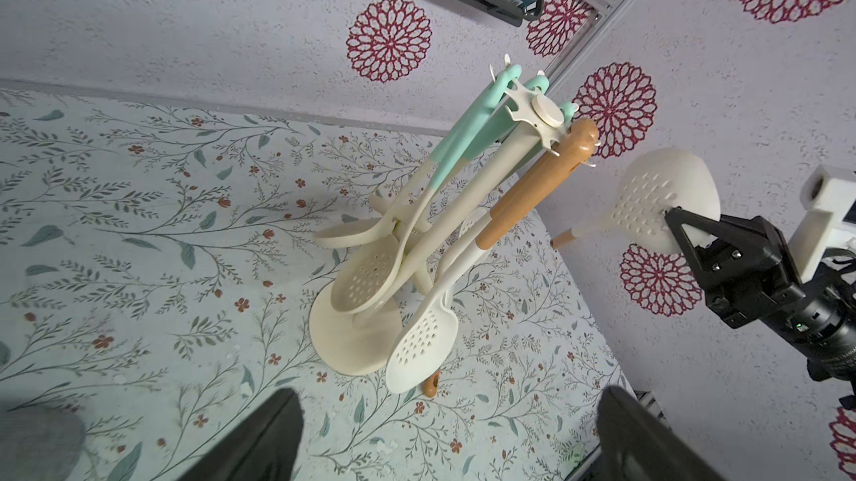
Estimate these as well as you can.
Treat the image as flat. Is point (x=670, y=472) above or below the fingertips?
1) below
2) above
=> 1)
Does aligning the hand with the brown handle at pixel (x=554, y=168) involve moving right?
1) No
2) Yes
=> 2)
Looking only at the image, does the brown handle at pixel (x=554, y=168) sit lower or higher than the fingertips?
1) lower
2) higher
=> 2)
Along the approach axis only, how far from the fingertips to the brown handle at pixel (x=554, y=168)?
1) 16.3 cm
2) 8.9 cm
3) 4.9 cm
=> 1)
